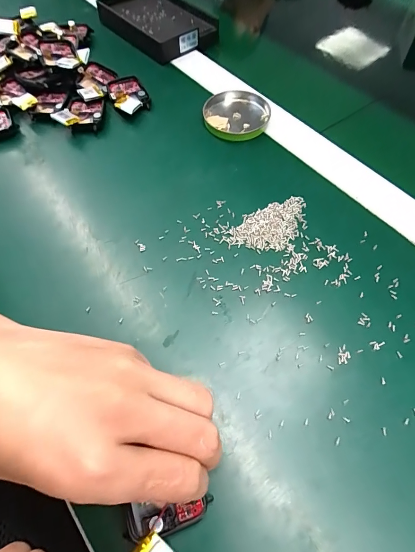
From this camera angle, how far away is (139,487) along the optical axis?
0.128 meters

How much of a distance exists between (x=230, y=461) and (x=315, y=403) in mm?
63

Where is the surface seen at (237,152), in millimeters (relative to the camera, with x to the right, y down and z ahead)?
(28, -119, 324)

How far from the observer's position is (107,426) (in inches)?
4.99

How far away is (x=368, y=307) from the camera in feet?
0.795

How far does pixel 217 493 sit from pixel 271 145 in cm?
29.1

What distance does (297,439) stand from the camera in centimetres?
20.3

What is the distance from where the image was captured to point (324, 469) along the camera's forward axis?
0.195 metres

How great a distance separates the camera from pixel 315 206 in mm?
288

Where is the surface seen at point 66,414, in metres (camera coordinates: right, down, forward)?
(-0.054, 0.053, 0.128)

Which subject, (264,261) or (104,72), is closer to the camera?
(264,261)

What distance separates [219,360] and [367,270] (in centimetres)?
13.2

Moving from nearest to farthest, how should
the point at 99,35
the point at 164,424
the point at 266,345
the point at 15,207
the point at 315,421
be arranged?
the point at 164,424 → the point at 315,421 → the point at 266,345 → the point at 15,207 → the point at 99,35

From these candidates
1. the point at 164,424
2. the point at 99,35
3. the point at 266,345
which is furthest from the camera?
the point at 99,35

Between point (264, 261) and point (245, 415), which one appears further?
point (264, 261)

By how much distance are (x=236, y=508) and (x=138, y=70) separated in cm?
40.8

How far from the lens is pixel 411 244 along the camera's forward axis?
0.267 metres

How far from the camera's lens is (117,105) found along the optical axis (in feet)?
1.072

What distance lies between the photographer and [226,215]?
0.282 meters

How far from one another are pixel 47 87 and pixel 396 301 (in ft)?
1.251

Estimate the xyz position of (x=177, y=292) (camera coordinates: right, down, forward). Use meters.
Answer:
(-0.022, 0.012, 0.251)

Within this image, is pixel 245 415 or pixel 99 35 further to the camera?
pixel 99 35

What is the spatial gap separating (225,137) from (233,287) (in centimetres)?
16.3
